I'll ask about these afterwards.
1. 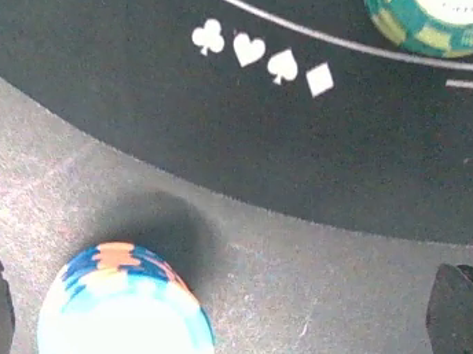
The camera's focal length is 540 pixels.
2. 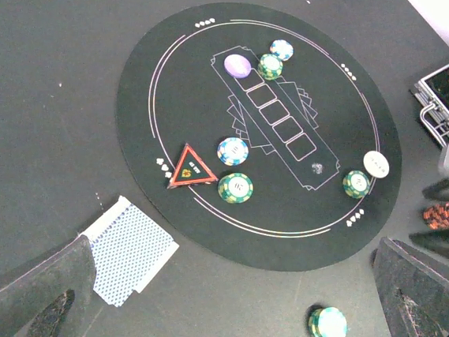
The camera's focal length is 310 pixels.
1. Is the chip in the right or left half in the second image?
Right.
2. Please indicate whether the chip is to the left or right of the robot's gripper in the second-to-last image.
Left.
